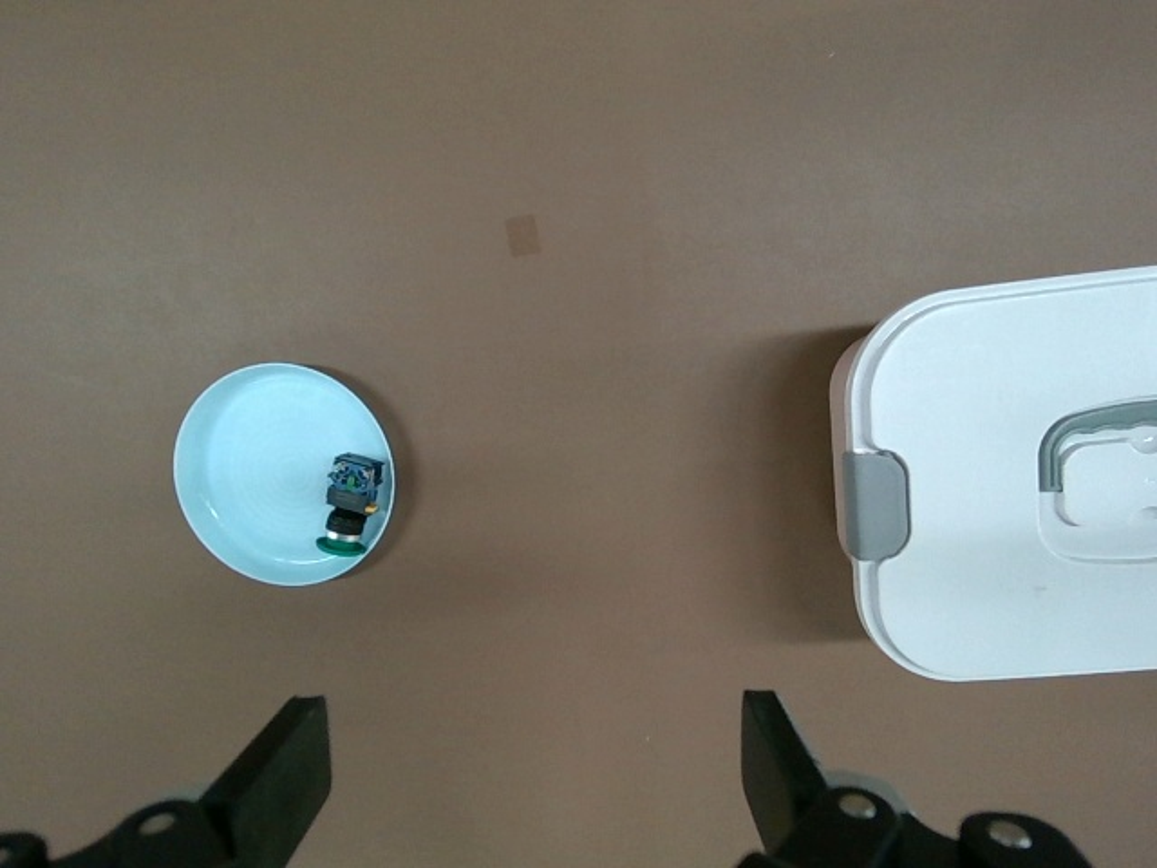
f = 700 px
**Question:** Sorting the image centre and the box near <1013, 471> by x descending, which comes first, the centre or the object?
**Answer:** the object

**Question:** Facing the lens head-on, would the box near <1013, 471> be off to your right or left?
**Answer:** left

